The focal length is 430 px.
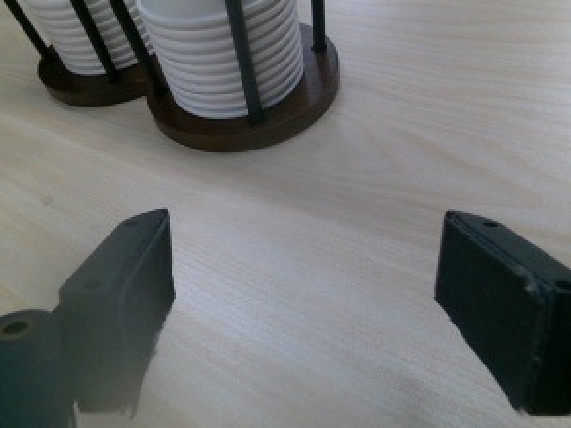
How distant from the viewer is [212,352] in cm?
15.0

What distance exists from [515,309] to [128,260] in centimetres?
6.7

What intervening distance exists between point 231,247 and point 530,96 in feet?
0.519

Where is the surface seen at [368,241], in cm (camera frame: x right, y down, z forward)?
(3.2, 1.1, 16.9)

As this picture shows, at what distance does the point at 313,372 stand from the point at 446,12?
228 millimetres

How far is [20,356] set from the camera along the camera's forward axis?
0.184ft

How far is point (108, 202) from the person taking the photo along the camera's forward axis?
0.201 meters

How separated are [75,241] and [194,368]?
0.087 meters

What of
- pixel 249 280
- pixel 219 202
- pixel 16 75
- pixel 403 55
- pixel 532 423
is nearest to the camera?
pixel 532 423

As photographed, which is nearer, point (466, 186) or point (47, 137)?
point (466, 186)

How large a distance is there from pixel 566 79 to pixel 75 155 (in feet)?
0.830

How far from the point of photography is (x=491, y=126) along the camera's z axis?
7.78 inches

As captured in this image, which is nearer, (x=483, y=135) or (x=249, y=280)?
(x=249, y=280)

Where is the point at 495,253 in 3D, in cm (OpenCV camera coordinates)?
(3.8, 0.7, 7.9)

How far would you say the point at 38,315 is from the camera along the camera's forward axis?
6.5 centimetres

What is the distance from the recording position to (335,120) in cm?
21.4

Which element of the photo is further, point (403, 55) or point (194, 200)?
point (403, 55)

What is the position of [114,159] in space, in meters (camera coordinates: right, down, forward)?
(-0.090, -0.029, 0.219)

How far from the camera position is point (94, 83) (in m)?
0.248

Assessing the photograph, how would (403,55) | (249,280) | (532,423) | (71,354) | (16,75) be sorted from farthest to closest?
1. (16,75)
2. (403,55)
3. (249,280)
4. (532,423)
5. (71,354)

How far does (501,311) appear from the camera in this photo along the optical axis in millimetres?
76

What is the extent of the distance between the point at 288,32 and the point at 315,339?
0.440ft

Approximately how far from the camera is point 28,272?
181mm
